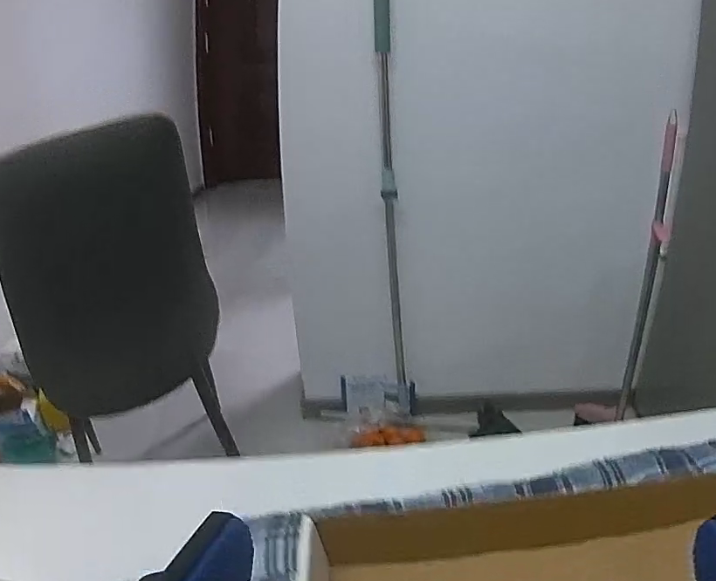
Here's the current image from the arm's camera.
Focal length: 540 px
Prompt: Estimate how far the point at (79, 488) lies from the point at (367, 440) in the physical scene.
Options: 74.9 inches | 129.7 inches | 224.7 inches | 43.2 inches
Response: 43.2 inches

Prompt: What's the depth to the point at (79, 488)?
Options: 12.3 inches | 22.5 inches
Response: 12.3 inches

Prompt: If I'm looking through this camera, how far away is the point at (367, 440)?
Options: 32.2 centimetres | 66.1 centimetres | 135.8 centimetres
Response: 135.8 centimetres

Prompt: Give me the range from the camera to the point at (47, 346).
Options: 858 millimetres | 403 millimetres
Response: 858 millimetres

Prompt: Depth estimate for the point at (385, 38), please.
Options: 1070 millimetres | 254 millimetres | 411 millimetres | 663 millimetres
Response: 1070 millimetres

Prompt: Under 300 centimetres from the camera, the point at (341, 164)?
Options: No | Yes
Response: Yes

